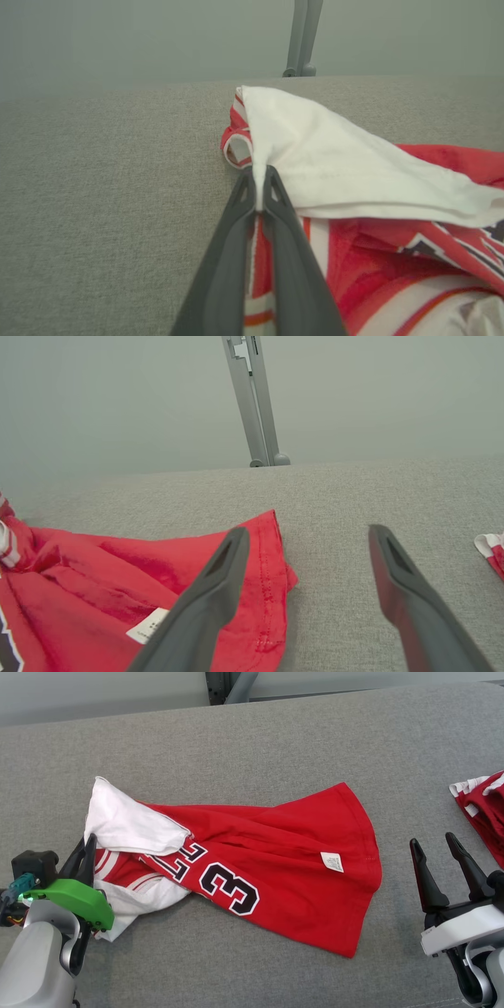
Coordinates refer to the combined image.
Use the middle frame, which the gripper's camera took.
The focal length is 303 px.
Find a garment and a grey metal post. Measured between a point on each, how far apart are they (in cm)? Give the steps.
Garment: at (89, 597), depth ≈ 21.9 cm
Grey metal post: at (243, 384), depth ≈ 66.1 cm
Difference across the image ≈ 34.2 cm
Depth difference = 66.1 - 21.9 = 44.2 cm
Distance = sqrt(difference across the image^2 + depth difference^2) = sqrt(34.2^2 + 44.2^2) = 55.9 cm
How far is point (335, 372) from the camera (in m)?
0.632
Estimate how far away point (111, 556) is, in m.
0.241
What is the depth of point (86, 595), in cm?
22.0
